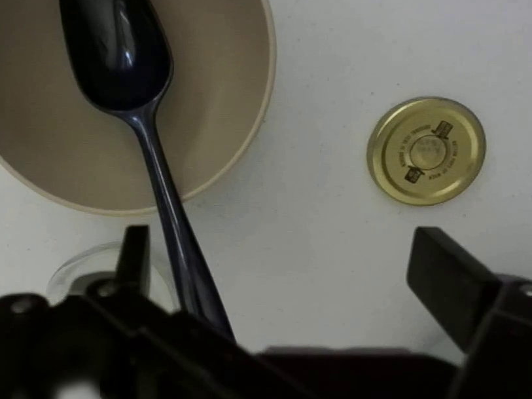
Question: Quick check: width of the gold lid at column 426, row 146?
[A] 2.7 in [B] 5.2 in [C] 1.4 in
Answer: [A] 2.7 in

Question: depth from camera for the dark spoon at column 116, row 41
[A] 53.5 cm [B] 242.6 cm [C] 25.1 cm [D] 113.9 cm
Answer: [C] 25.1 cm

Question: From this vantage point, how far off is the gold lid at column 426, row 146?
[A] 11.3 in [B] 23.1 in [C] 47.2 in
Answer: [A] 11.3 in

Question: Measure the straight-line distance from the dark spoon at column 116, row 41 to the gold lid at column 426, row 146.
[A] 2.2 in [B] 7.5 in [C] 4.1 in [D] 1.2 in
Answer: [B] 7.5 in

